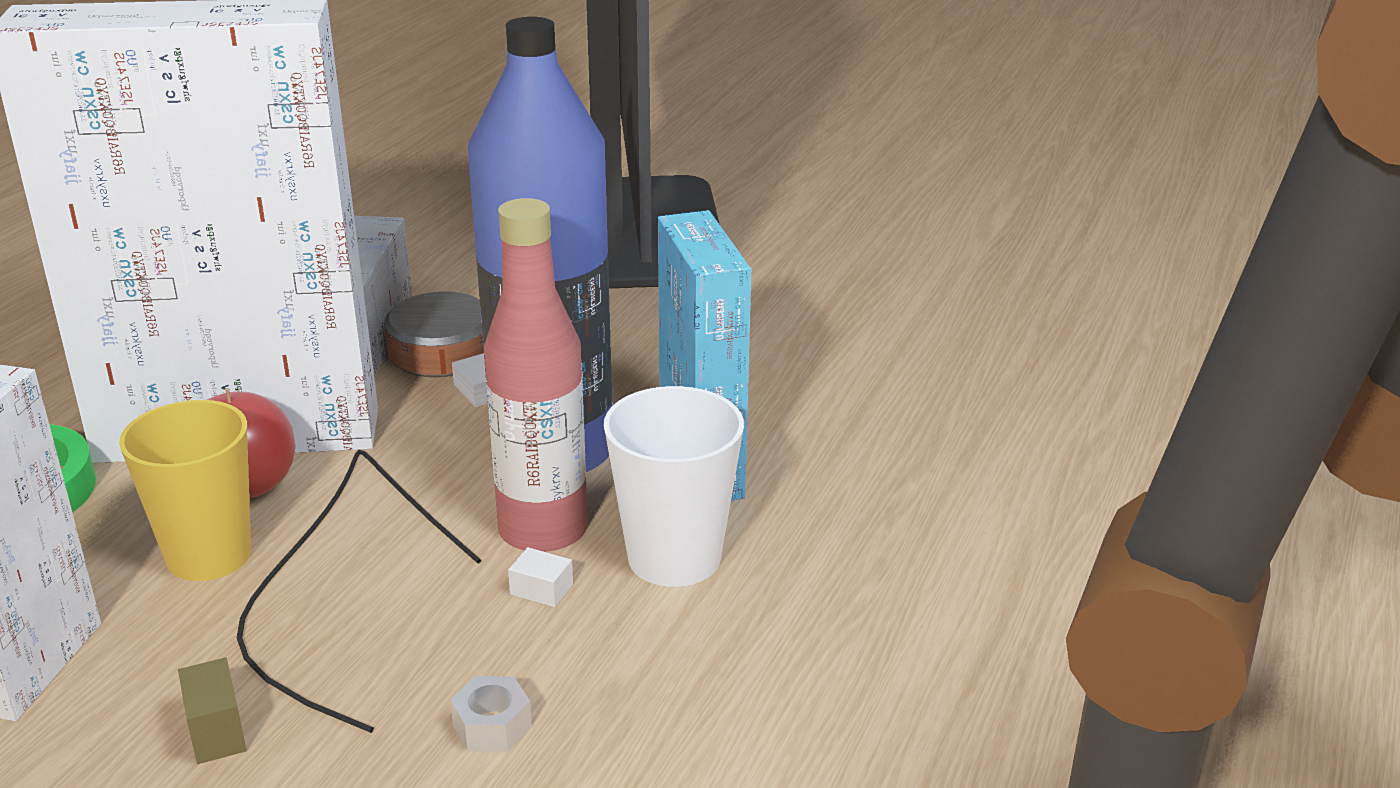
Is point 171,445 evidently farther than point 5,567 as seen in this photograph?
Yes

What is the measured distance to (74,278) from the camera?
3.255 ft

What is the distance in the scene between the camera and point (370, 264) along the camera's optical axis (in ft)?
3.805

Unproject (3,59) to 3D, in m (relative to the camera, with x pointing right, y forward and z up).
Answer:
(-0.422, 0.913, 0.203)

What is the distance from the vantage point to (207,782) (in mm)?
810

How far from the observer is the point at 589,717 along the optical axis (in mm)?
854

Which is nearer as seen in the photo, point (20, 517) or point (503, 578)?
point (20, 517)

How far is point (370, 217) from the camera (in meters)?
1.232

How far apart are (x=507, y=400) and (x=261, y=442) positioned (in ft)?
0.616

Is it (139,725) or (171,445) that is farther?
(171,445)

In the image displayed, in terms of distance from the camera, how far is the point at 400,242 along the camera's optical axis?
1.226 m

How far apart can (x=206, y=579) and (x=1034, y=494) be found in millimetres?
554

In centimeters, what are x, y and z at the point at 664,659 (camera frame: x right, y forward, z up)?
(-2.1, 89.6, -15.8)

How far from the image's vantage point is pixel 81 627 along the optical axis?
899 millimetres

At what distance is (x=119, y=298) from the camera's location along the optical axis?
100.3cm

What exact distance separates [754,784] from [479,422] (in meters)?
0.408

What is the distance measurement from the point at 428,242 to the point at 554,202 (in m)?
0.456

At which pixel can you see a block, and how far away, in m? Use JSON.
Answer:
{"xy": [211, 710], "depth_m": 0.810}
